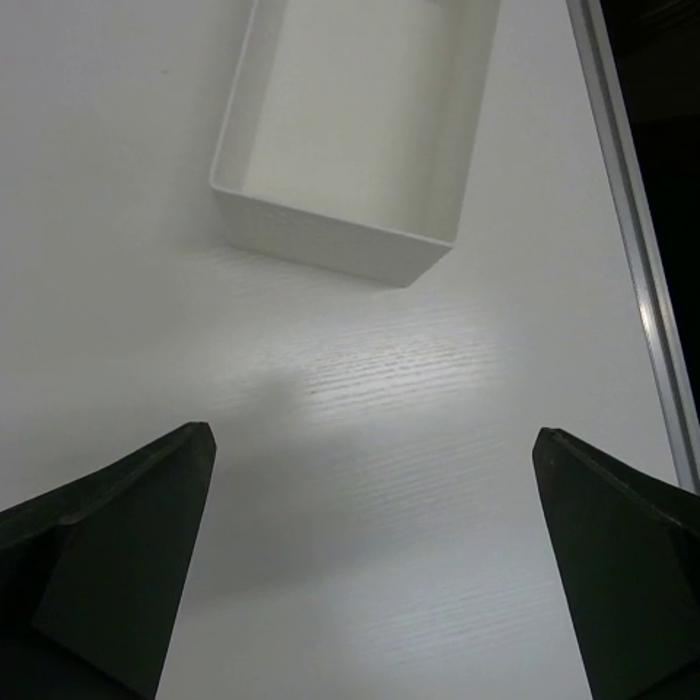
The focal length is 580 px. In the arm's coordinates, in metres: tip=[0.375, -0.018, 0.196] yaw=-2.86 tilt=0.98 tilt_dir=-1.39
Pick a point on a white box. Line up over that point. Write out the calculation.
White box: at (344, 149)
Going straight down, the gripper lands at: (323, 432)
Error right in the picture ≈ 0.013 m
Error up in the picture ≈ 0.182 m
Picture right, in the arm's axes = (cos(yaw), sin(yaw)) = (cos(-2.86), sin(-2.86)) = (-0.961, -0.278)
Picture up, in the arm's axes = (-sin(yaw), cos(yaw)) = (0.278, -0.961)
Move = error right * picture right + error up * picture up = 0.013 * (-0.961, -0.278) + 0.182 * (0.278, -0.961) = (0.038, -0.179) m
Goal = tip + move = (0.375, -0.018) + (0.038, -0.179) = (0.413, -0.197) m
Distance to move = sqrt(0.038^2 + (-0.179)^2) = 0.183 m
Lined up before the move (within 0.02 m)? 0.183 >= 0.02, so no
